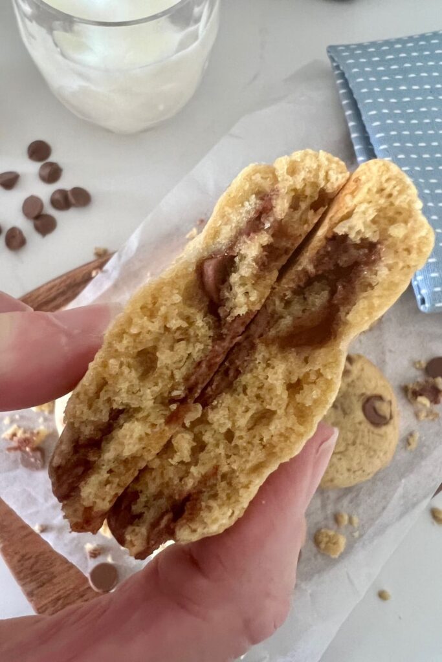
I want to know how far the chocolate chip at pixel 216,275 is from the camera. No need to be exact. Don't use digits.
one hundred sixty-two millimetres
How far from the broken cookie half at pixel 279,365 is the chocolate chip at pixel 216,275? No need to be exact. Don't use digits.
twenty millimetres
Taking depth into account, what's the distance between the point at 145,264 and the point at 76,357? No need to be exact. Don't use digits.
forty-nine millimetres
In this image, which is closer: the point at 76,357 or the point at 407,223?
the point at 407,223
Does the point at 145,264 lie farther from the camera than the broken cookie half at pixel 279,365?
yep
120 millimetres: is the point at 157,394 farther than that from the camera?
yep
